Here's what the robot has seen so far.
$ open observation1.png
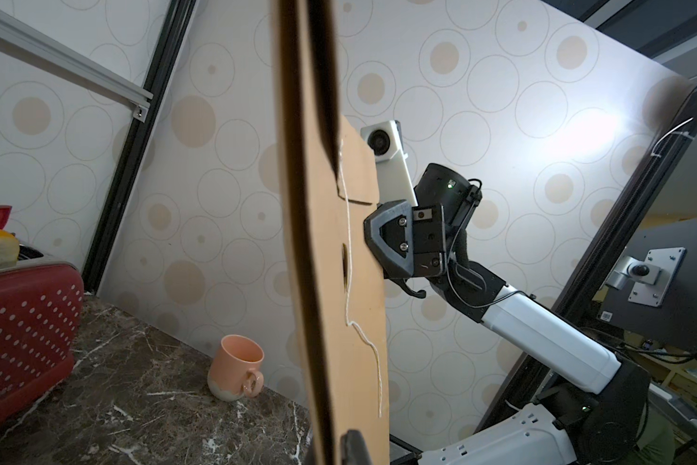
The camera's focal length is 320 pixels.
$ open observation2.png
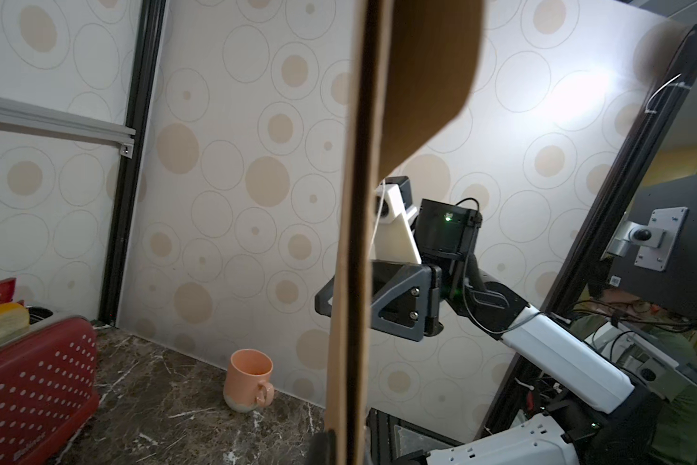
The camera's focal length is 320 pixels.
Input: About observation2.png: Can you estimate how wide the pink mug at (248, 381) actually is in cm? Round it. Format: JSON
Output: {"value_cm": 9}
